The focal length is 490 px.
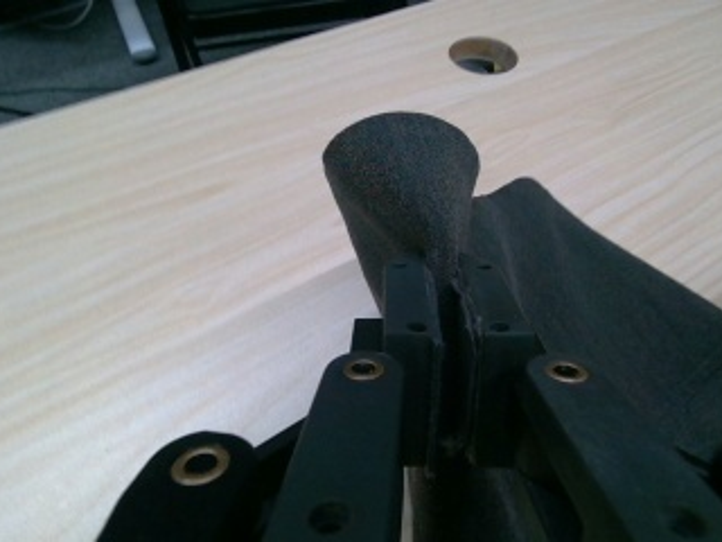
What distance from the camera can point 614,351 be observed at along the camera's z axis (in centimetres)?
20.3

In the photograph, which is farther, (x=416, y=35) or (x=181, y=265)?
(x=416, y=35)

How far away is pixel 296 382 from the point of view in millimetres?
203

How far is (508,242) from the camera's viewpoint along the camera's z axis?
0.783 feet

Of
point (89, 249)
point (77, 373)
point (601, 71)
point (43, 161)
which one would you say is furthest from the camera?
point (601, 71)

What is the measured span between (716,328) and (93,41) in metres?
1.706

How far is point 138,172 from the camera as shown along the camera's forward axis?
0.912 feet

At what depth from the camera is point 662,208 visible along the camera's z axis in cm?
25.3

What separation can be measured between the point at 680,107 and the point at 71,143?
1.242ft

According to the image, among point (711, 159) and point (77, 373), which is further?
point (711, 159)

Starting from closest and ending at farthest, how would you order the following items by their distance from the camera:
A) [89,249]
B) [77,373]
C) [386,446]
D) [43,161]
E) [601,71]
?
[386,446] < [77,373] < [89,249] < [43,161] < [601,71]

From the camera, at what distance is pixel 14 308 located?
0.228m

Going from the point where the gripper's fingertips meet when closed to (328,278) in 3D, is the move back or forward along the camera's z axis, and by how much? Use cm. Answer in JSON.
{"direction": "forward", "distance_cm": 12.0}

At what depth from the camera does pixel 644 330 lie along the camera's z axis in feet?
0.680

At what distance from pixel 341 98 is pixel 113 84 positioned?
126.6cm

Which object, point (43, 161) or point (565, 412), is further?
point (43, 161)

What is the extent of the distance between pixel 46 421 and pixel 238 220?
0.387ft

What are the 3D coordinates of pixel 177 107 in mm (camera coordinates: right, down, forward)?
(-114, -102, 313)

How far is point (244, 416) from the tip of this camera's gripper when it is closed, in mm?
115

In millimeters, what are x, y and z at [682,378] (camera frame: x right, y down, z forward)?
(134, 45, 194)

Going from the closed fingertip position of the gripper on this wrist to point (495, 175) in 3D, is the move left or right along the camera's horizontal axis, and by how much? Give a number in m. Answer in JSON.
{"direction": "right", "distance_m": 0.058}

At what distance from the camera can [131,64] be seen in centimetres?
139.5

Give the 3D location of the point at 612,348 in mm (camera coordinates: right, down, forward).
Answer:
(109, 34, 203)

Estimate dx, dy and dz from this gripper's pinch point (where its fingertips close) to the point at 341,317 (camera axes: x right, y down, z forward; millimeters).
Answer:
(-26, 13, 108)

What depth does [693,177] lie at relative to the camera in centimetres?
26.7

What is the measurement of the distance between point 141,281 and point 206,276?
0.098ft

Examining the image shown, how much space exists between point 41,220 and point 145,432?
0.444 feet
